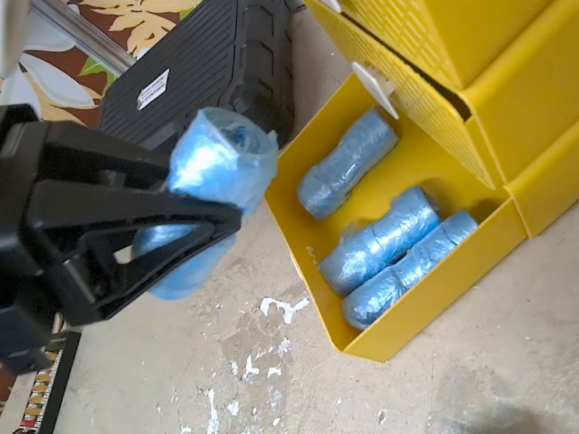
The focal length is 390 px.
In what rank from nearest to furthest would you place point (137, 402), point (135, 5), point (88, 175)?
point (88, 175) < point (137, 402) < point (135, 5)

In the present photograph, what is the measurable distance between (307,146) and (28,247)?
10.00 inches

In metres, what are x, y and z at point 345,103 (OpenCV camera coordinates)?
(0.052, -0.094, 0.354)

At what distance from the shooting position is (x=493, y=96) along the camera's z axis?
0.150m

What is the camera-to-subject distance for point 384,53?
19.4 cm

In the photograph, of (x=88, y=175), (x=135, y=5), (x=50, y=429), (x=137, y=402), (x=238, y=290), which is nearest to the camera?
(x=88, y=175)

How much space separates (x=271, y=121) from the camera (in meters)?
0.435

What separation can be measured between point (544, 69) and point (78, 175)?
20.6cm

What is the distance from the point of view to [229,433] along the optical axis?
14.00 inches

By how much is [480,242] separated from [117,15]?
0.783 metres

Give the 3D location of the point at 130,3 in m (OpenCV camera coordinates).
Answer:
(-0.274, -0.347, 0.741)

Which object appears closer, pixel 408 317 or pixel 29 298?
pixel 29 298

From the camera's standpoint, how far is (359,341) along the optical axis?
0.799 feet

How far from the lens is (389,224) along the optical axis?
0.945ft

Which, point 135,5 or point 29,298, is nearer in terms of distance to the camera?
point 29,298

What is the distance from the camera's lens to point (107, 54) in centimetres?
85.7

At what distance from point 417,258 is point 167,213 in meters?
0.168

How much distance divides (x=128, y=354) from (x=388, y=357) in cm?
36.4

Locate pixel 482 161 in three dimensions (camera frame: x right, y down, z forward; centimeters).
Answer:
(9.1, -2.4, 17.7)

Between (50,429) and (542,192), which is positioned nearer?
(542,192)

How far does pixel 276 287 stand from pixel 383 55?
0.245m

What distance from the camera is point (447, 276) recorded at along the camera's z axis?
0.235 m

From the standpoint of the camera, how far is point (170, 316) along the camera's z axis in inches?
18.98
